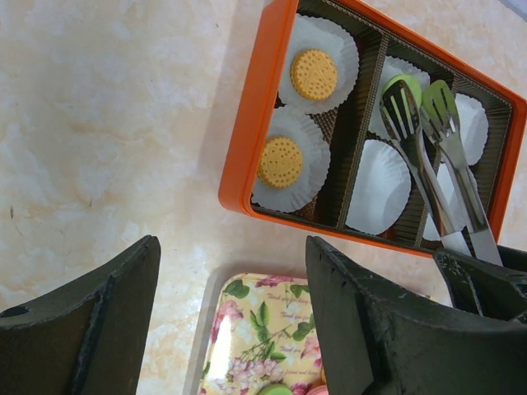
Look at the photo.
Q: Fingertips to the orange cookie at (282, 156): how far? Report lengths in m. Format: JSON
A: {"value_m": 0.198}
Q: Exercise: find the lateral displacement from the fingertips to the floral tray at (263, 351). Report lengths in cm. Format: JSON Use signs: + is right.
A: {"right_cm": 3.2}
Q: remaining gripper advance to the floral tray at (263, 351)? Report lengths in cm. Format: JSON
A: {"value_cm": 3.0}
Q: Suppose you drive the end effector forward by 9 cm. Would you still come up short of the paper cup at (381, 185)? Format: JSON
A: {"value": true}
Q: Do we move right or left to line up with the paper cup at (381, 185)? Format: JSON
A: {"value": "right"}
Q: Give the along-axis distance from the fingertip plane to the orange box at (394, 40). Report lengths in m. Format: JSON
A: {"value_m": 0.251}
